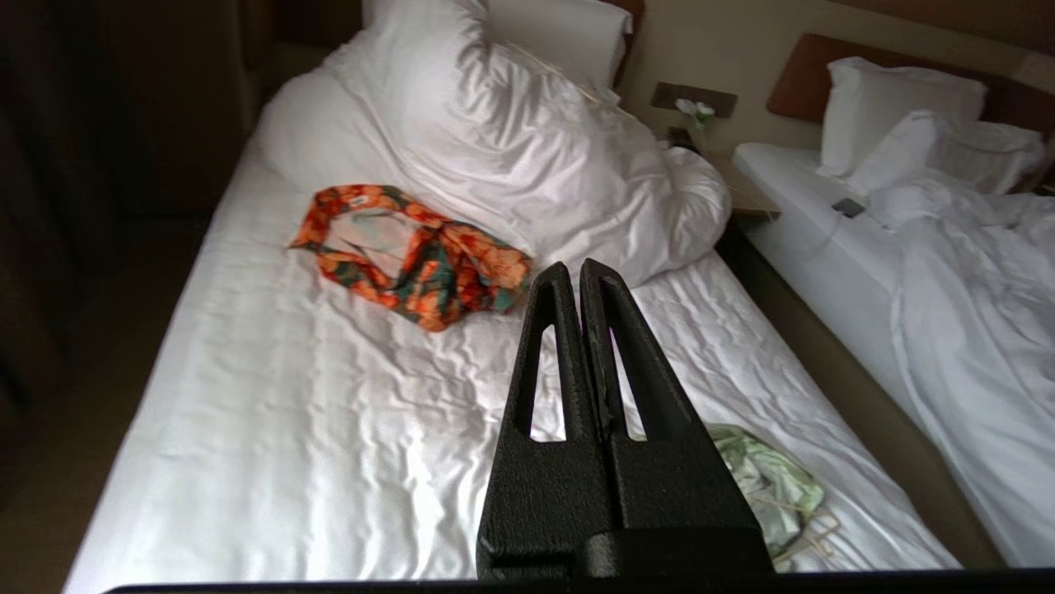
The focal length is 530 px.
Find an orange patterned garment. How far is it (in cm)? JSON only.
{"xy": [415, 261], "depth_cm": 93.9}
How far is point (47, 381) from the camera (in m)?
1.23
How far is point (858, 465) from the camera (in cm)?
89.0
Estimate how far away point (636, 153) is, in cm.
114.1
